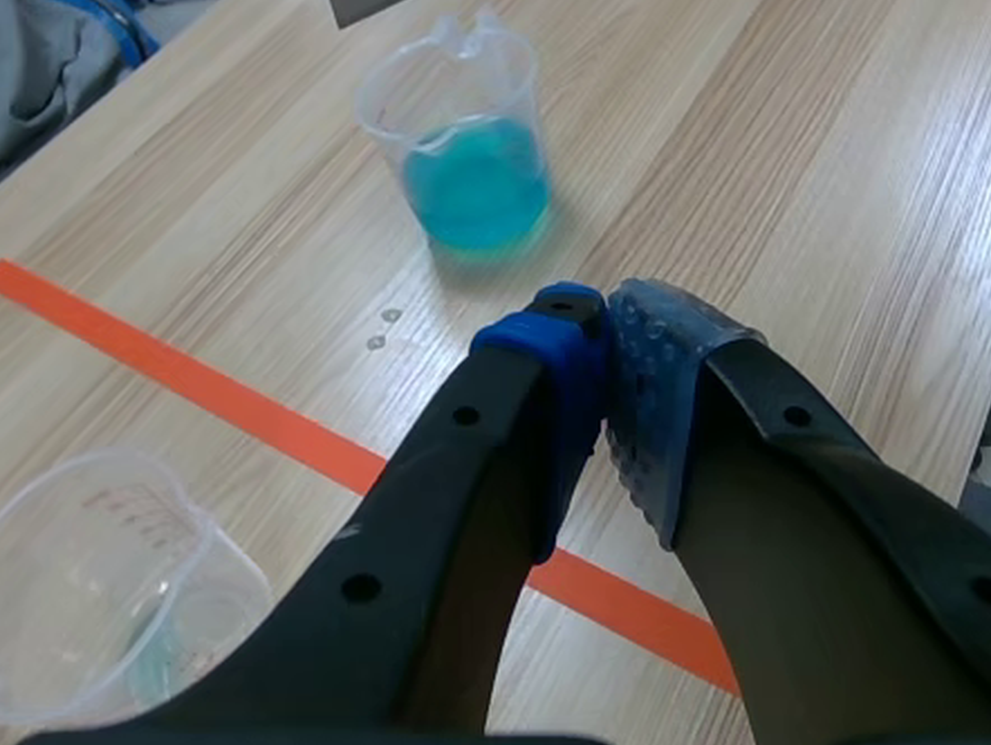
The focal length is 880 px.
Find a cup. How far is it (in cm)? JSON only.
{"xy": [447, 104], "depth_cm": 49.0}
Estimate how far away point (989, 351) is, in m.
0.393
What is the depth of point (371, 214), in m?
0.511
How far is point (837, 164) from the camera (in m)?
0.478
